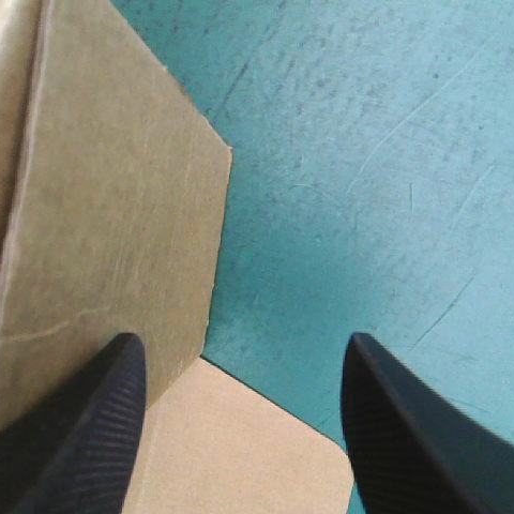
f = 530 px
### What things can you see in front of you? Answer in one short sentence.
I can see a cardboard box with an open flap on a scratched teal surface, with my two dark gripper fingers at the bottom.

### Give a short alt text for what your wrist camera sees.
Gripper near cardboard on a scuffed surface

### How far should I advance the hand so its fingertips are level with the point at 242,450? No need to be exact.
10 cm

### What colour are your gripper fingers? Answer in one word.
Black

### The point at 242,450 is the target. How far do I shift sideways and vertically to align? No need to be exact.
0 cm to the right, 12 cm down

